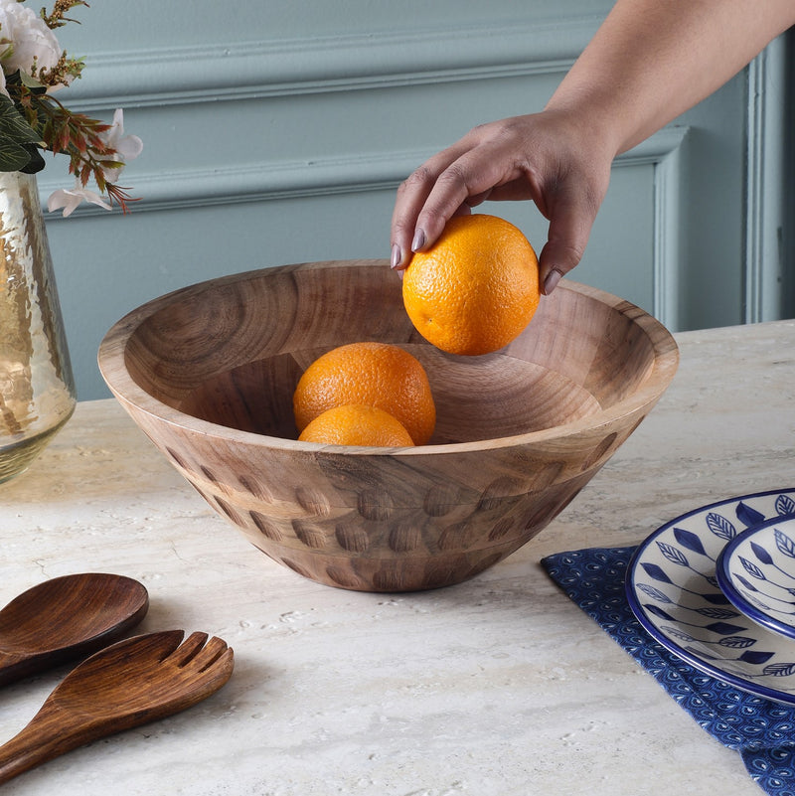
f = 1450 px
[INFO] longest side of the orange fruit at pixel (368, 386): 0.074 m
